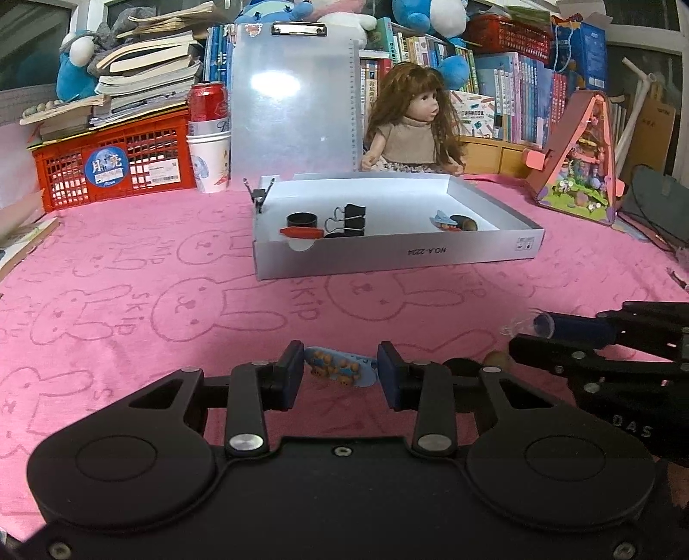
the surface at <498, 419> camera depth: 6.3 cm
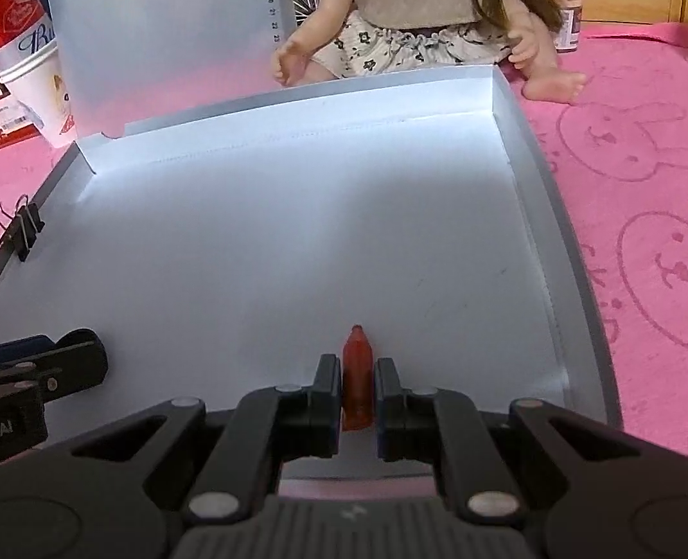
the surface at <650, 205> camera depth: 20.3 cm
